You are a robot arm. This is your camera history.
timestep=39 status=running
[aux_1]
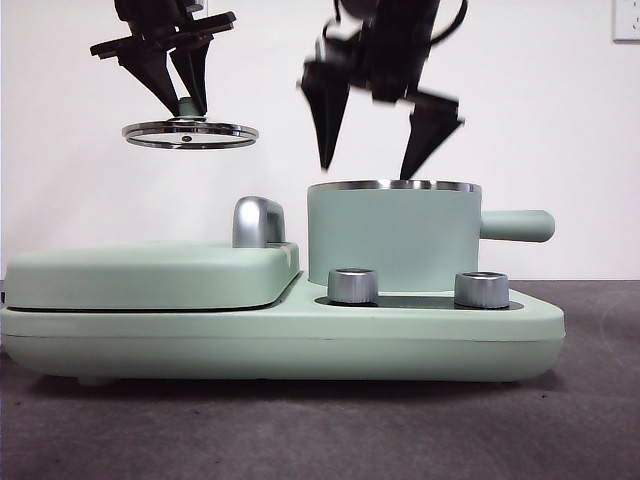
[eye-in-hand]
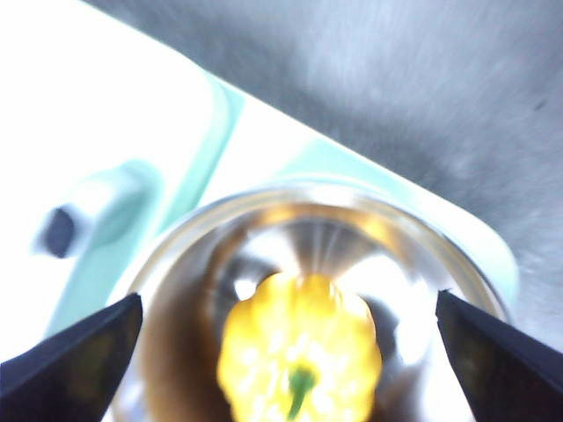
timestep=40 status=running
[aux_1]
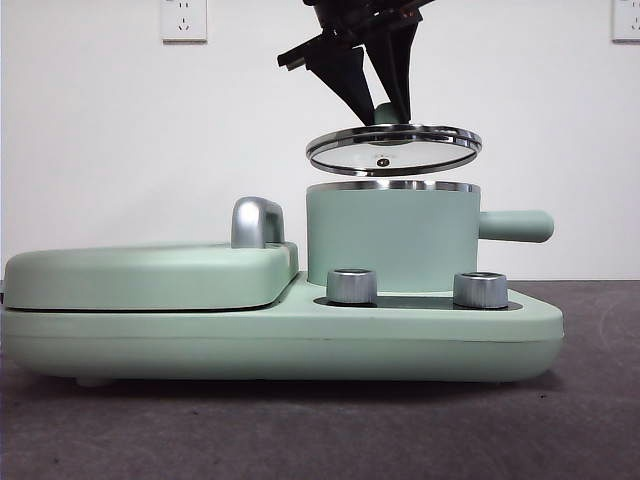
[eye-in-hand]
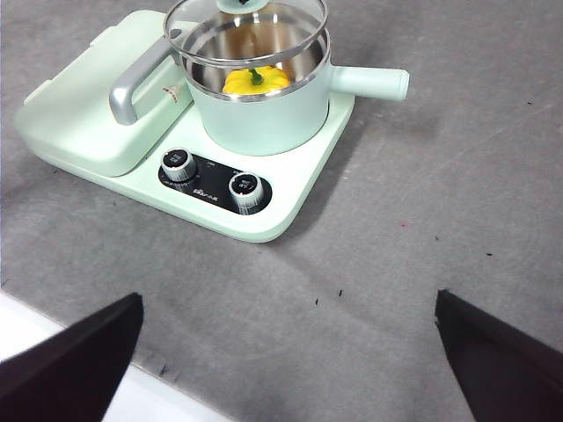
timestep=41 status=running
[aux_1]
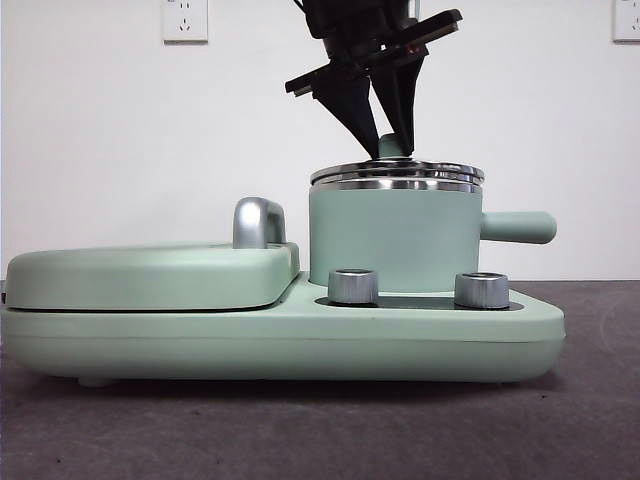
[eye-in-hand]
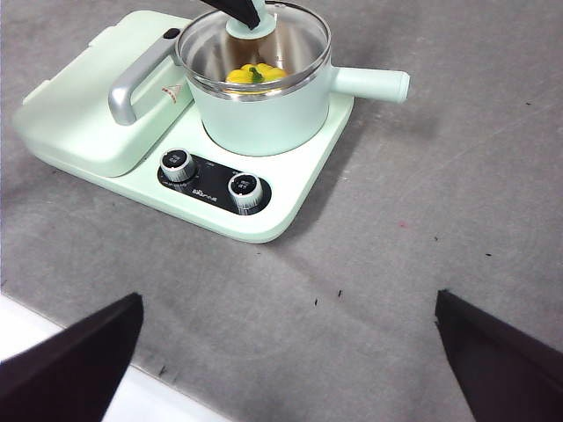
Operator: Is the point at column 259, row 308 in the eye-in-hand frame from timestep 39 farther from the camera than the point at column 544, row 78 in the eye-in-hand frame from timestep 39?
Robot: no
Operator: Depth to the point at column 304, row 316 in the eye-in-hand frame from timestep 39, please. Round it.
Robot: 18 centimetres
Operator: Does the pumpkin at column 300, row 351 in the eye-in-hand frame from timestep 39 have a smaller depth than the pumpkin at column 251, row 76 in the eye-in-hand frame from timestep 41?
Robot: yes
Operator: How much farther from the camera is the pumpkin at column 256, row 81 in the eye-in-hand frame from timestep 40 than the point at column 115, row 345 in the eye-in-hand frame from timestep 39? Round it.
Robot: 30 centimetres
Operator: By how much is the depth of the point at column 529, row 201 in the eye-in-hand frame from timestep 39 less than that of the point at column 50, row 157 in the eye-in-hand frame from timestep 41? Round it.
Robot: 21 centimetres
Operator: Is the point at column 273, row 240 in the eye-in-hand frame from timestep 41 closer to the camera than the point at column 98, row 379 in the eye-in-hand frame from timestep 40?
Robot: no
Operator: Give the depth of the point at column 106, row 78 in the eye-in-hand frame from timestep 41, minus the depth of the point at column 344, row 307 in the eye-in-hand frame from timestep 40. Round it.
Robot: 9 centimetres
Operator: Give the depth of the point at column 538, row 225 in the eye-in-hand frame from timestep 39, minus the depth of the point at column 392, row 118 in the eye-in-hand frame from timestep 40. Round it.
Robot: -27 centimetres
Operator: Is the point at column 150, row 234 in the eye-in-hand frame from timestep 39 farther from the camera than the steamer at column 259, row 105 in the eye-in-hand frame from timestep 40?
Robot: no
